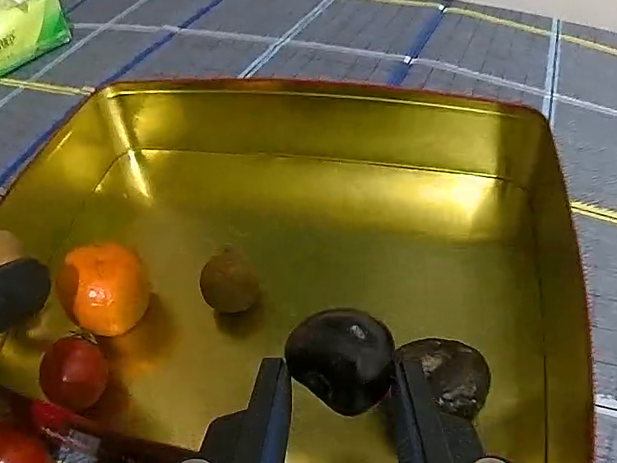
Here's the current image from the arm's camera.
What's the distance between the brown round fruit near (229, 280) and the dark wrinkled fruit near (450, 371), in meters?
Just about 0.091 m.
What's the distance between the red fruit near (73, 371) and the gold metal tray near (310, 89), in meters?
Just about 0.166 m.
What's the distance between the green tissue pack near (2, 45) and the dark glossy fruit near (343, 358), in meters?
Just about 0.454 m.
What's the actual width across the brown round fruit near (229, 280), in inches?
Somewhere near 0.9 in.
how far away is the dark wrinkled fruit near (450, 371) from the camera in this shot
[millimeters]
The dark wrinkled fruit near (450, 371) sits about 158 mm away.
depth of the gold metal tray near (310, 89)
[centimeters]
Approximately 24.0 cm.
